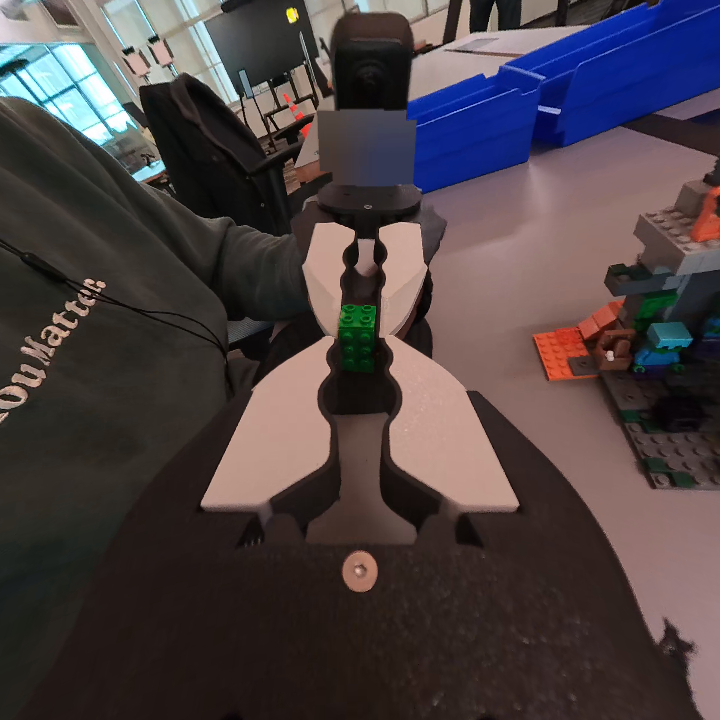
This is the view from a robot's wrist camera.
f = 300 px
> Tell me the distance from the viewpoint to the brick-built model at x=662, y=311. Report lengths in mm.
192 mm
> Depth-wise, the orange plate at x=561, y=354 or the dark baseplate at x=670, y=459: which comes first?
the dark baseplate
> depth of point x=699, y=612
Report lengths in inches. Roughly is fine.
5 in
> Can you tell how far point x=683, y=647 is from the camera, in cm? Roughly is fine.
13 cm
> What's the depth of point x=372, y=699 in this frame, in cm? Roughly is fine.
4 cm
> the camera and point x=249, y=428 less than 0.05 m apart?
no
